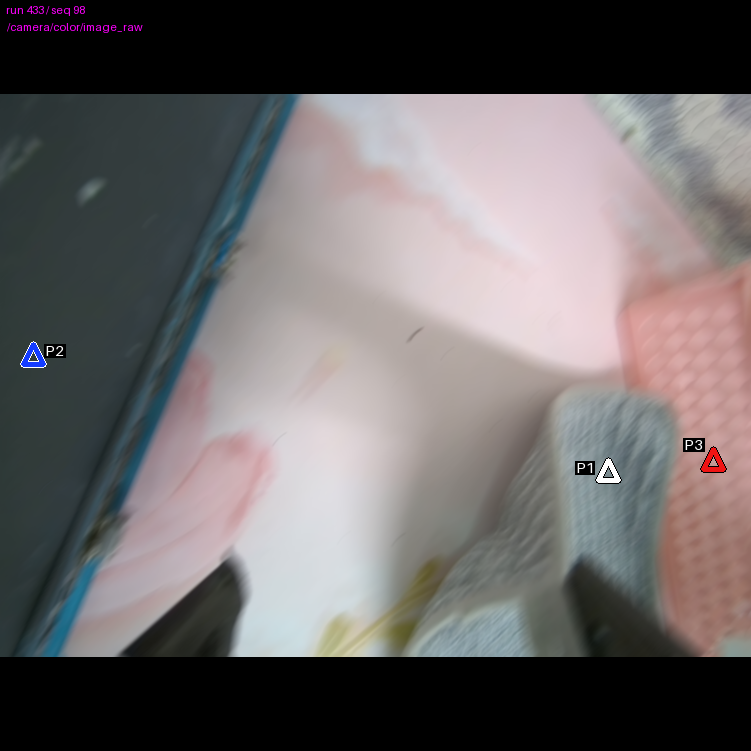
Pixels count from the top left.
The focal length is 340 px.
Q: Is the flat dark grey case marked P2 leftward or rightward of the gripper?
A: Left
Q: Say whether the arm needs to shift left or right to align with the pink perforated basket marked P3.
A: Right
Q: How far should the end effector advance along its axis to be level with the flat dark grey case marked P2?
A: 0.020 meters
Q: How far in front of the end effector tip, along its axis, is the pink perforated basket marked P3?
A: 0.141 meters
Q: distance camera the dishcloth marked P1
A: 0.235 meters
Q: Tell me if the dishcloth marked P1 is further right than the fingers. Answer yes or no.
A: Yes
